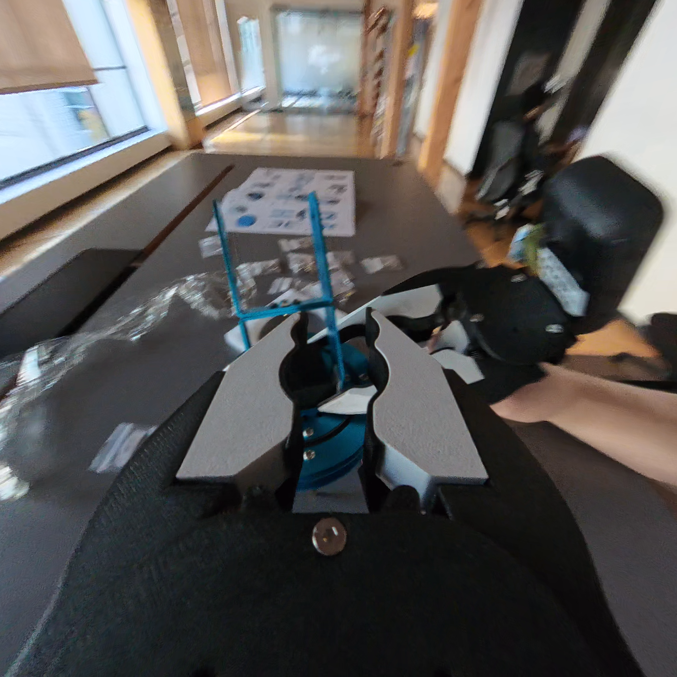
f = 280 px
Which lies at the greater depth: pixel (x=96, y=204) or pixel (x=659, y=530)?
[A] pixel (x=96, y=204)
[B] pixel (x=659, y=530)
A
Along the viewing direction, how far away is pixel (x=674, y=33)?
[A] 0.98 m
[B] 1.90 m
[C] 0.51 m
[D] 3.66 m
B
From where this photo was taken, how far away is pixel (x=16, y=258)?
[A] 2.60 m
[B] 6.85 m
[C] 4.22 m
A
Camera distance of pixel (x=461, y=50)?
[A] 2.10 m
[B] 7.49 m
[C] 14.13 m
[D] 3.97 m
A
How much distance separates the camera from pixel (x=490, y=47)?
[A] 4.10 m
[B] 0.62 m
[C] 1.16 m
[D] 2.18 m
A
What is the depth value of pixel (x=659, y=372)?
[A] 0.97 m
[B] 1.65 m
B
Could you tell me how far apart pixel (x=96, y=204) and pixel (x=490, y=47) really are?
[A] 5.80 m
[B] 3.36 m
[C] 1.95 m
A
